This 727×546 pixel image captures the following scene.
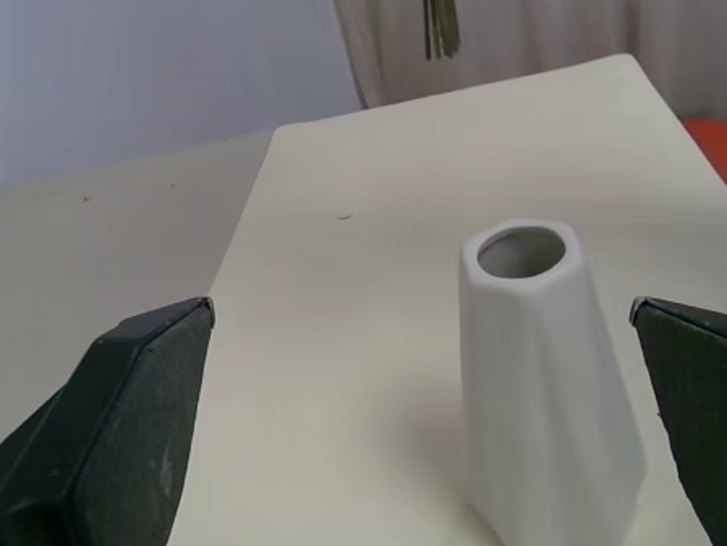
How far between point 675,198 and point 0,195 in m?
0.798

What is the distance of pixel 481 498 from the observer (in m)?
0.277

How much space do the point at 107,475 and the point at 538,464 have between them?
0.730 feet

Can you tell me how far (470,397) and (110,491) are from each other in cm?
20.6

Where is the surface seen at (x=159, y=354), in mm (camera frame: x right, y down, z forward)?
(-25, 10, 79)

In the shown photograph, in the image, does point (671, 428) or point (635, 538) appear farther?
point (635, 538)

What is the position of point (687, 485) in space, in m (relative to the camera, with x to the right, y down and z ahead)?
(0.046, 0.030, 0.089)

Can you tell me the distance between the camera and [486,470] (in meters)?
0.268

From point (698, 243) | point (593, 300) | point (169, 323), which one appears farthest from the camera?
point (698, 243)

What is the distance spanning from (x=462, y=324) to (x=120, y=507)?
189 mm

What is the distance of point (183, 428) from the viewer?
8.6 cm

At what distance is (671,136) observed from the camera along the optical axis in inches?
20.11

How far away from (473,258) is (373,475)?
0.477 feet

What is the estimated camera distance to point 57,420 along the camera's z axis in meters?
0.065

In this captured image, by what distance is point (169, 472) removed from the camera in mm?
80

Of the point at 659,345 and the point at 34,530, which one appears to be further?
the point at 659,345

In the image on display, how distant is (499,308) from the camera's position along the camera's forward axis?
22.8cm

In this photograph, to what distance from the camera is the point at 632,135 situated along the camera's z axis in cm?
53.0

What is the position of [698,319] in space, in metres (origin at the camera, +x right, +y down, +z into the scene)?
(0.046, 0.006, 0.087)

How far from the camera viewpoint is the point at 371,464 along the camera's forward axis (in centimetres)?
32.7

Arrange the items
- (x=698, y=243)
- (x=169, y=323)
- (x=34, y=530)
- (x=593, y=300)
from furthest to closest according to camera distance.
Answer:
(x=698, y=243) → (x=593, y=300) → (x=169, y=323) → (x=34, y=530)

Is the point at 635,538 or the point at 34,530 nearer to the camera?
the point at 34,530

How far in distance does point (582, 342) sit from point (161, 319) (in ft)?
0.622
